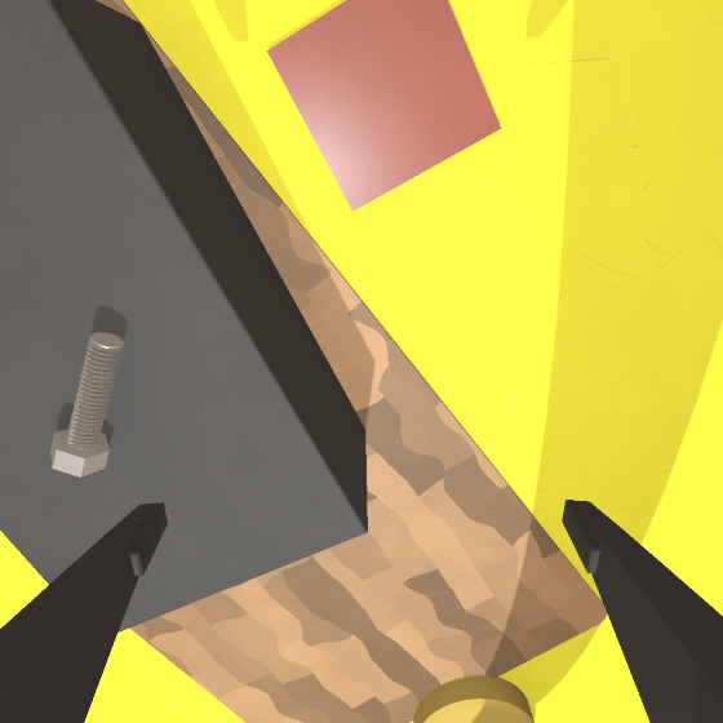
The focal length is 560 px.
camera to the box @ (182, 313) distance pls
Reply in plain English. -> The camera is separated from the box @ (182, 313) by 212mm.
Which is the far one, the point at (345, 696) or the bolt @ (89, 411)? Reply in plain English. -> Of the point at (345, 696) and the bolt @ (89, 411), the more remote from the camera is the point at (345, 696).
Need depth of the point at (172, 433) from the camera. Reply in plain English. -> The point at (172, 433) has a depth from the camera of 231mm.
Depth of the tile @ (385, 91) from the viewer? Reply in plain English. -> The picture puts the tile @ (385, 91) at a depth of 269mm.
